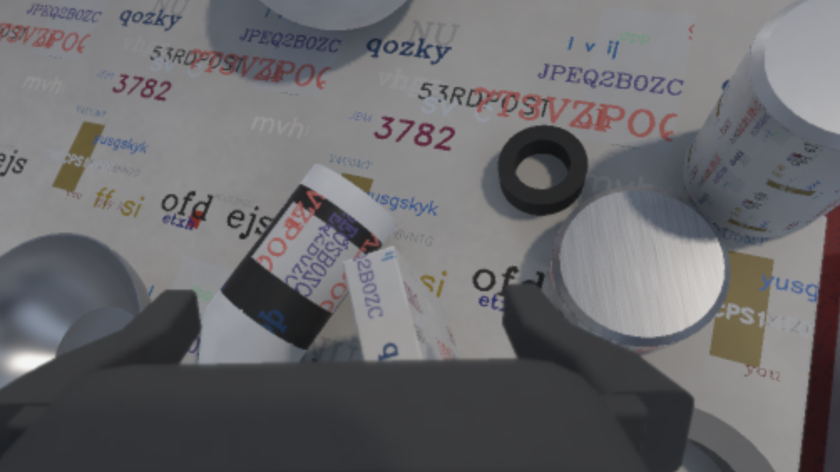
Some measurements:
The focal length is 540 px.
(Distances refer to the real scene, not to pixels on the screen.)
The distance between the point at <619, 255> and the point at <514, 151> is 3.5 in.
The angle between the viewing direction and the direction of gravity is 21 deg.
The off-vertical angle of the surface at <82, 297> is 48 deg.
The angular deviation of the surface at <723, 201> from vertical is 0 deg.
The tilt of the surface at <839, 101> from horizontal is 0 deg.
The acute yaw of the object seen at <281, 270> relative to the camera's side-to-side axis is 54 deg.
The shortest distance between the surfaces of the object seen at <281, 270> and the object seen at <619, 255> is 3.5 in.
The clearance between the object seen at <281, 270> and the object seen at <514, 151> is 2.6 in.
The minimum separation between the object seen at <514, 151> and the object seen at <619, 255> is 0.4 in.
